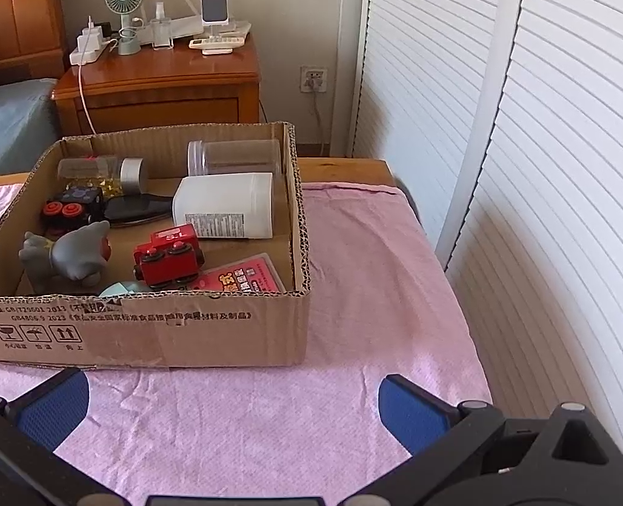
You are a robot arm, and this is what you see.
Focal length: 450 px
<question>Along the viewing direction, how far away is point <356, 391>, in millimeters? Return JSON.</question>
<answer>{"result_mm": 311}</answer>
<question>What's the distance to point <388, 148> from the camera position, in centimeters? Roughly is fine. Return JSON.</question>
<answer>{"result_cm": 117}</answer>
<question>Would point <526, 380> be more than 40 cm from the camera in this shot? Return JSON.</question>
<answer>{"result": true}</answer>
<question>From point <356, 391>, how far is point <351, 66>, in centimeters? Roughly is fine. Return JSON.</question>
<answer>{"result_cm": 124}</answer>
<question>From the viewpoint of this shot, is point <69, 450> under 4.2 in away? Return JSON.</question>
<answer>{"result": false}</answer>
